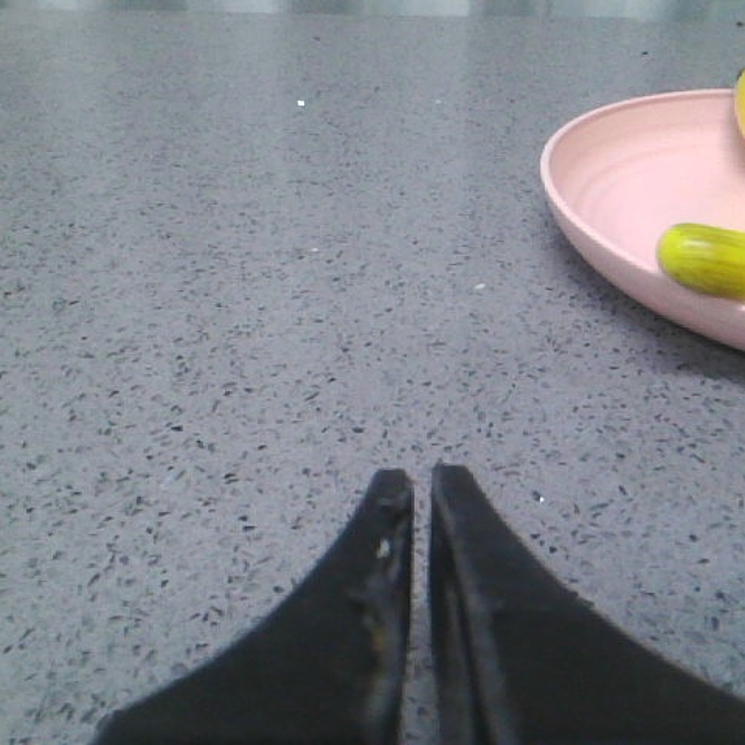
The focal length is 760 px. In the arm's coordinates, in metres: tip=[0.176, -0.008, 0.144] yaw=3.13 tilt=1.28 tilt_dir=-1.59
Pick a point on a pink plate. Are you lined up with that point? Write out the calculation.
Pink plate: at (638, 166)
Going straight down, the gripper lands at: (402, 691)
Gap right in the picture ≈ 0.095 m
Gap up in the picture ≈ 0.227 m
Picture right, in the arm's axes = (cos(yaw), sin(yaw)) = (cos(3.13), sin(3.13)) = (-1.000, 0.012)
Picture up, in the arm's axes = (-sin(yaw), cos(yaw)) = (-0.012, -1.000)
Move = gap right · picture right + gap up · picture up = 0.095 · (-1.000, 0.012) + 0.227 · (-0.012, -1.000) = (-0.098, -0.226) m
Goal = tip + move = (0.176, -0.008) + (-0.098, -0.226) = (0.078, -0.234) m
Length of the move = √((-0.098)² + (-0.226)²) = 0.246 m
Lined up (within 0.02 m)? 0.246 ≥ 0.02, so no
